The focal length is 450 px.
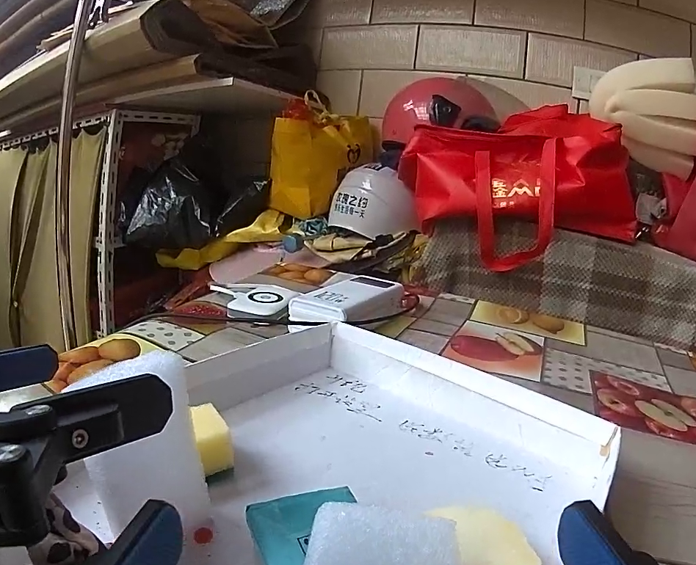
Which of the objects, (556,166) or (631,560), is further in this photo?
(556,166)

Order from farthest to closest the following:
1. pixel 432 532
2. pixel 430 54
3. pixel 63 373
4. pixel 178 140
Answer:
1. pixel 178 140
2. pixel 430 54
3. pixel 63 373
4. pixel 432 532

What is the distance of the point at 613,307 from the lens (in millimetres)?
650

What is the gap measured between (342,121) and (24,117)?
0.916 m

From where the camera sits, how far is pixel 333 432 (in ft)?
0.945

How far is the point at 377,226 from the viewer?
91.3 centimetres

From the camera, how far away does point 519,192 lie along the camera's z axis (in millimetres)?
679

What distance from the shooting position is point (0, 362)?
0.161 m

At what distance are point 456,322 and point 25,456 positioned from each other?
518mm

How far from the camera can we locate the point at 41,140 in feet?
3.565

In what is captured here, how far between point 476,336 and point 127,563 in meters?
0.468

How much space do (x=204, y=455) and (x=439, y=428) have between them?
16.4 centimetres

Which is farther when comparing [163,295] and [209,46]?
[163,295]

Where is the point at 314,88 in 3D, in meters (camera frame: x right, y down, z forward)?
(-0.094, -0.540, 1.168)

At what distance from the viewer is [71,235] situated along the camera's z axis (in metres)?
1.006

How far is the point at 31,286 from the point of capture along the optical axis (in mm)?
1182

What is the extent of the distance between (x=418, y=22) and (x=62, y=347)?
1315 millimetres

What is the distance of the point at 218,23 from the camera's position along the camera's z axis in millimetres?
854

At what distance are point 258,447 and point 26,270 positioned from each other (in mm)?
1362

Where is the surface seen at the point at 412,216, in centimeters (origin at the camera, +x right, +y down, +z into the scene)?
(13.0, -13.8, 92.4)

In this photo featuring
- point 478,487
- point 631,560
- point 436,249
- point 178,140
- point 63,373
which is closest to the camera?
point 631,560

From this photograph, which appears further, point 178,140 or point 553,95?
point 178,140

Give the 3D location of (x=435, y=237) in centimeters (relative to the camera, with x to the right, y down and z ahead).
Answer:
(15.2, -8.2, 78.7)
